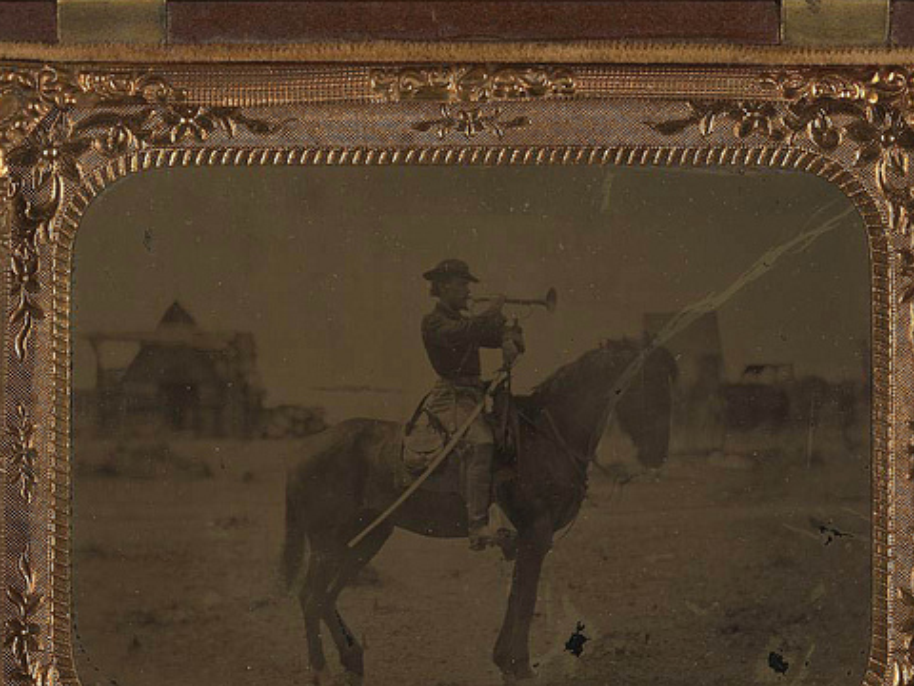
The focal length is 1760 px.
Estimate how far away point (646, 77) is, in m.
0.185
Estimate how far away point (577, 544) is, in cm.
18.6
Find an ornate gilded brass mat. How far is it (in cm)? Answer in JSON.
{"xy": [225, 397], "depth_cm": 18.5}
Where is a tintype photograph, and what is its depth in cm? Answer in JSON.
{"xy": [471, 452], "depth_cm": 18.5}
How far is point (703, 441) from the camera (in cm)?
18.6
